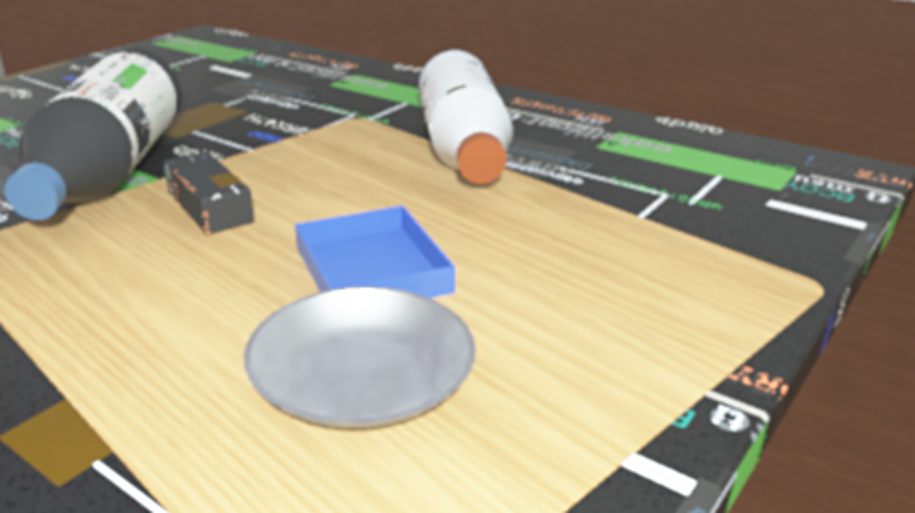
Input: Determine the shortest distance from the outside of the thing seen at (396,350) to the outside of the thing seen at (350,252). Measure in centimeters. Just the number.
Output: 0.5
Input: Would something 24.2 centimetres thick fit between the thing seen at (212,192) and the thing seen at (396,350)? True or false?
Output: False.
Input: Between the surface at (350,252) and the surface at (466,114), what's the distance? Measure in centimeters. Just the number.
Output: 13.1
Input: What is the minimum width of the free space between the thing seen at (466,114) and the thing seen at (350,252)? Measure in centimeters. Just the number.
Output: 5.1
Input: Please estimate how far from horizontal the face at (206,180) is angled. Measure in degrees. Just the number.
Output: 0
